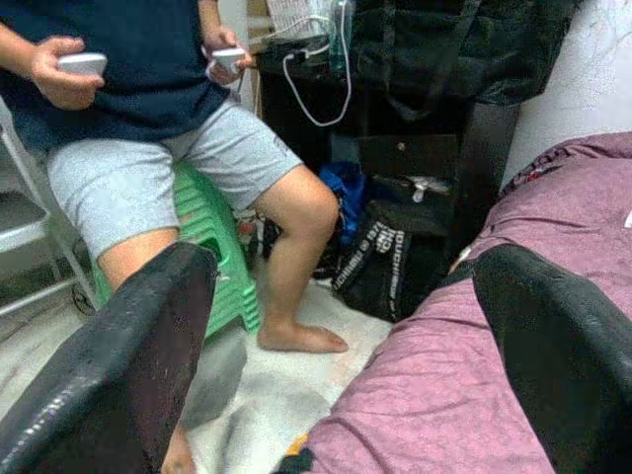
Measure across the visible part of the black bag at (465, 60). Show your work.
Real size ≈ 43.2 cm
Edge pixels: (354, 60), (555, 60)
Size in the image = 555 - 354 = 201 px
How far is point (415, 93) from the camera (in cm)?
89.8
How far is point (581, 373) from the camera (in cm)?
6.6
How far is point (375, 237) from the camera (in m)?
1.053
